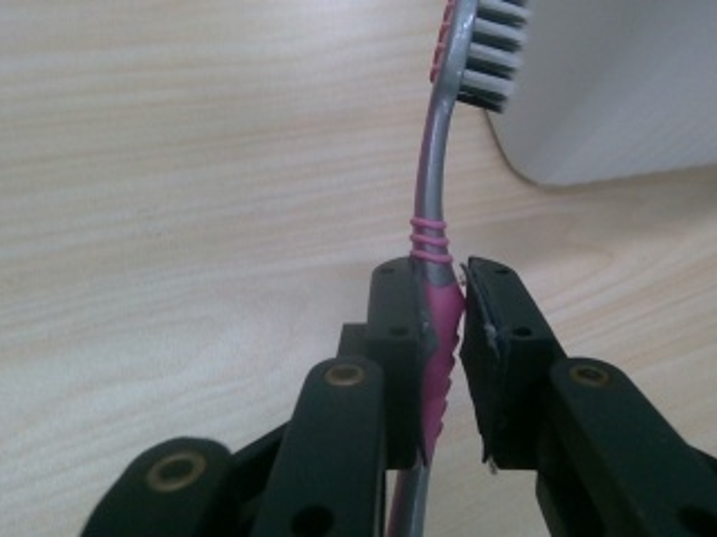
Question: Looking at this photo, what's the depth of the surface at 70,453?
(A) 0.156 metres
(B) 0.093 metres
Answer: (A) 0.156 metres

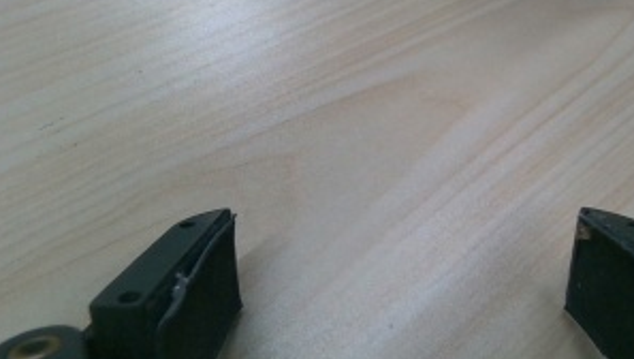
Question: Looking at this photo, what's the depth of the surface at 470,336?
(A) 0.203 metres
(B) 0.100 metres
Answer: (B) 0.100 metres

